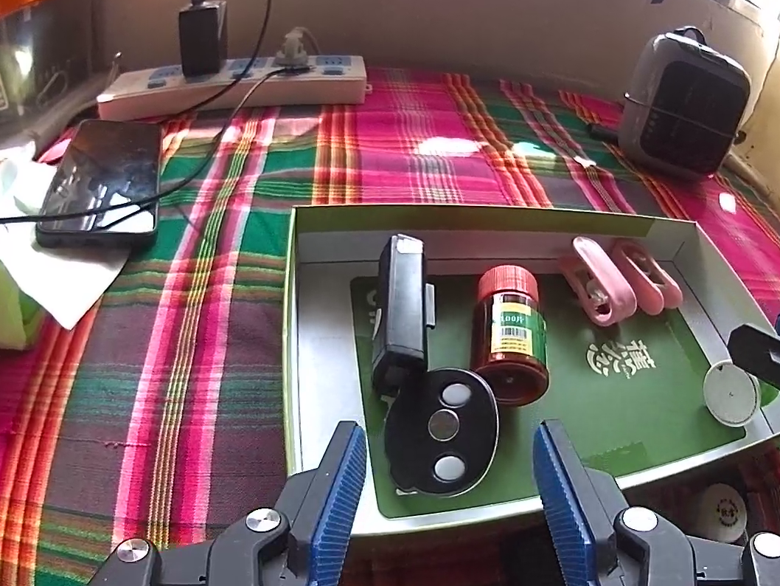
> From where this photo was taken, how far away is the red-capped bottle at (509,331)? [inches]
6.7 in.
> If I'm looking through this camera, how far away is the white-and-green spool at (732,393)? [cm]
It's roughly 19.2 cm from the lens.
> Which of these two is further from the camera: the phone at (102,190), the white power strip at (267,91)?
It's the white power strip.
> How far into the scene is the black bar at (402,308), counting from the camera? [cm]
Around 17.6 cm.
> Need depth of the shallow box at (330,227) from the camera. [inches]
It's about 8.2 in away.
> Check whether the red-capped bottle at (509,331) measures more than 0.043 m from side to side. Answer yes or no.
no
